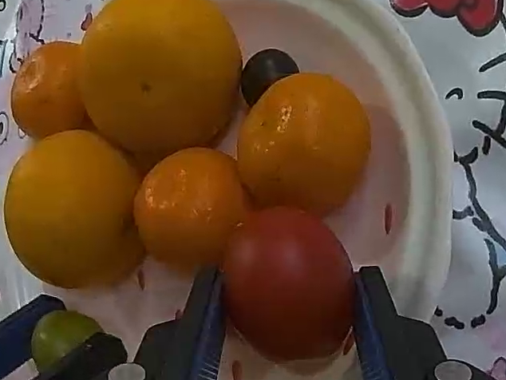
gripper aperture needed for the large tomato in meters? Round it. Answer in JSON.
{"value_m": 0.03}
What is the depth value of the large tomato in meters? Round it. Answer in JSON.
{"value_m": 0.11}
